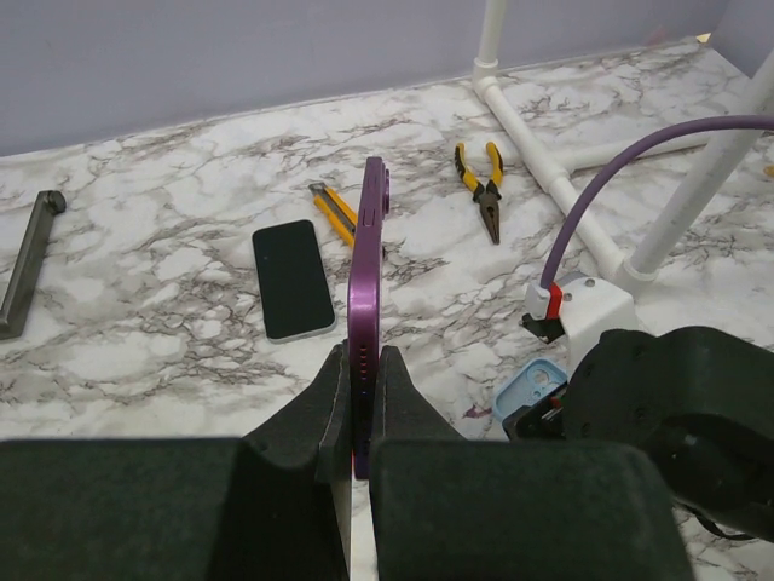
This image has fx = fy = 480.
Q1. What does the phone at pixel column 296, row 303 measure across?
A1. 7.0 cm

Q2. distance camera the blue case
A2. 44.0 cm

Q3. For this image, determine the depth of the phone at pixel column 296, row 303.
A3. 48.1 cm

